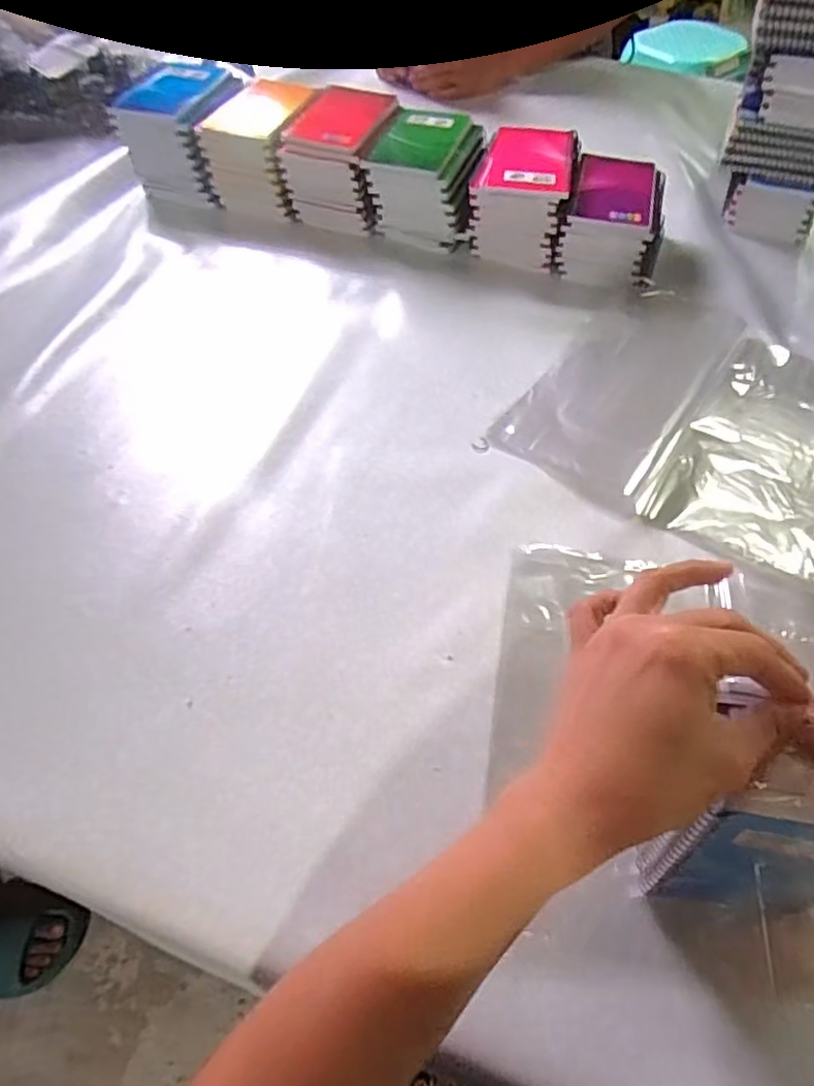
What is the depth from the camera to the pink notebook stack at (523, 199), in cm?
68.5
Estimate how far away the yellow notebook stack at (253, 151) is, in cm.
73.0
